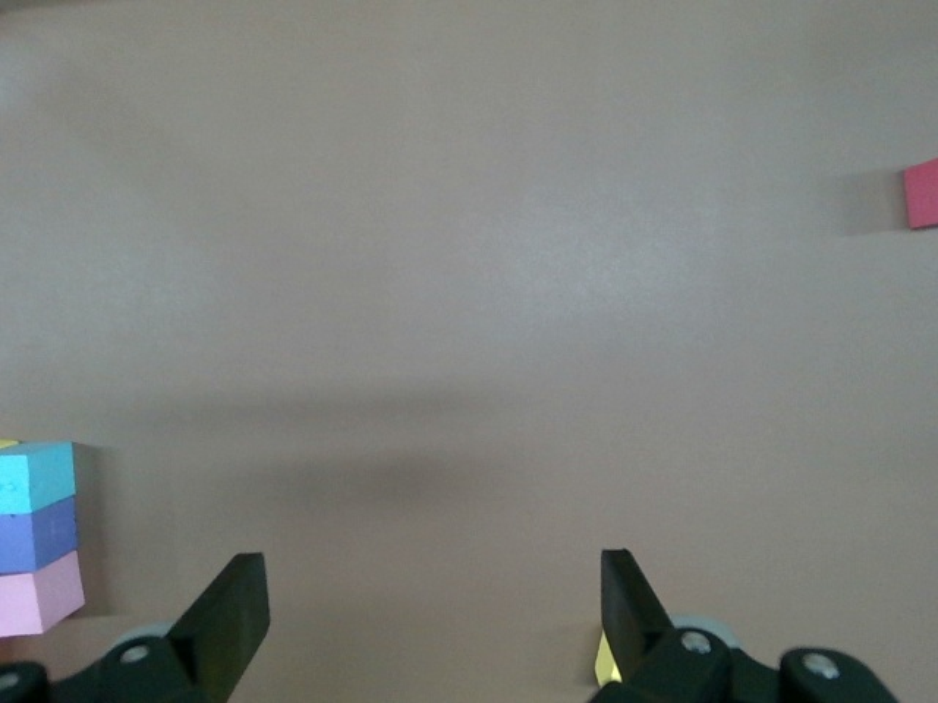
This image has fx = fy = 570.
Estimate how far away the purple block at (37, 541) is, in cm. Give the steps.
Actual size ≈ 5.7 cm
Endpoints: (35, 513), (40, 568)
Size in pixels = √((40 − 35)² + (568 − 513)²) = 55 px
Depth = focal length × actual size / size in pixels = 570 × 5.7 / 55 = 59.1 cm
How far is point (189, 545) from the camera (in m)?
0.614
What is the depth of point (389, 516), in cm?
60.2
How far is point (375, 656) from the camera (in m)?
0.613
